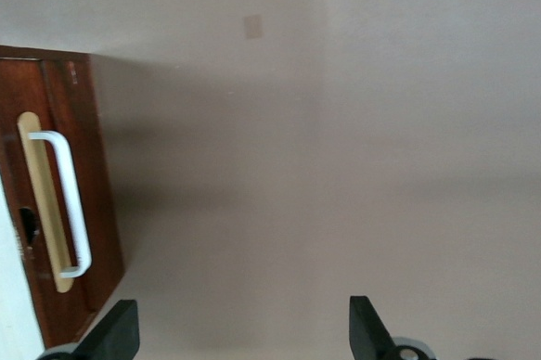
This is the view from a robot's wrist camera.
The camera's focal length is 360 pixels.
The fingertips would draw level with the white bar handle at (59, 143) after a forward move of 221 millimetres.
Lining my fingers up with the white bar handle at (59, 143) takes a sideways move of 203 millimetres to the left.
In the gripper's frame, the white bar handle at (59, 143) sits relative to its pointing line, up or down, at 46 millimetres up.
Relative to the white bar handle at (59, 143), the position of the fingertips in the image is lower.
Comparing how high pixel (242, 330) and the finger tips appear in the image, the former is lower.
